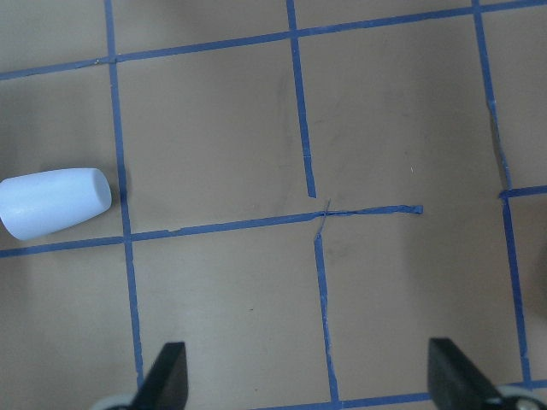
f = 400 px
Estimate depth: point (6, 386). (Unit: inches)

I'd estimate 20.4 inches.

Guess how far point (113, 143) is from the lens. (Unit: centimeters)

Estimated at 52.3 centimeters.

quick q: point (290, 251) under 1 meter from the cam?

Yes

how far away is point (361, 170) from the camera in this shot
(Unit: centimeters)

Around 50.6 centimeters.

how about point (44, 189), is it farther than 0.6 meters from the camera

No

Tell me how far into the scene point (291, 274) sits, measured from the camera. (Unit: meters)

Roughly 0.506 meters from the viewpoint.

